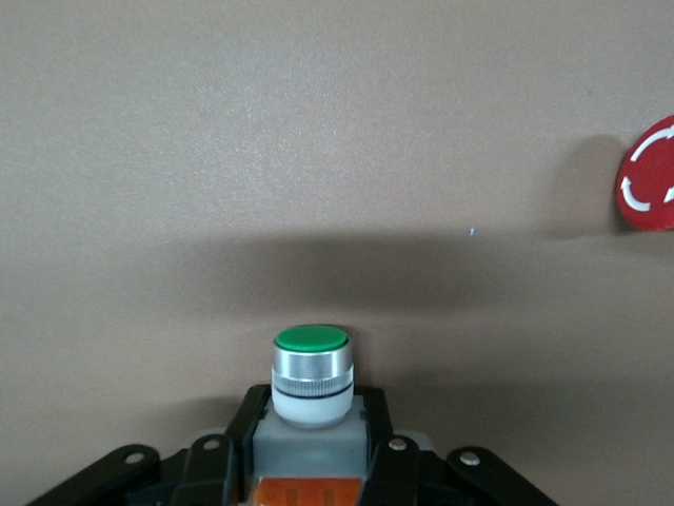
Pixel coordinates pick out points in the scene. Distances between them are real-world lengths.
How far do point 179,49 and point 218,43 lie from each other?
0.54 inches

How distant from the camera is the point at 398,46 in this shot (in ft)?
0.474

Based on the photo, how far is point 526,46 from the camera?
0.479 feet

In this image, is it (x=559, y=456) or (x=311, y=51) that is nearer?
(x=311, y=51)

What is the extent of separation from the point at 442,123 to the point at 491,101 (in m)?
0.019

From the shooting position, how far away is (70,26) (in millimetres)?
140

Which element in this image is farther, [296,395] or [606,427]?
[606,427]

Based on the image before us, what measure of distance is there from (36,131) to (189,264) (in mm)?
71

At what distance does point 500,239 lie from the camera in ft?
0.506

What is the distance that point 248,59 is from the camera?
0.470 feet

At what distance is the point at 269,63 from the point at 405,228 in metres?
0.077

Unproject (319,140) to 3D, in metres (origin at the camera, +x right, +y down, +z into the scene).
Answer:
(-0.007, -0.042, 0.148)

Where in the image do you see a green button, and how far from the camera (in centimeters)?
(311, 369), 13.2 centimeters

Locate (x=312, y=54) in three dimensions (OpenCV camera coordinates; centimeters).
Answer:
(-1.0, -7.2, 14.4)

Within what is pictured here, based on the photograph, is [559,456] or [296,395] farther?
[559,456]

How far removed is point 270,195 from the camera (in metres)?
0.149

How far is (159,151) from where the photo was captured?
0.146 meters

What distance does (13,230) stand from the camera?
14.8 centimetres
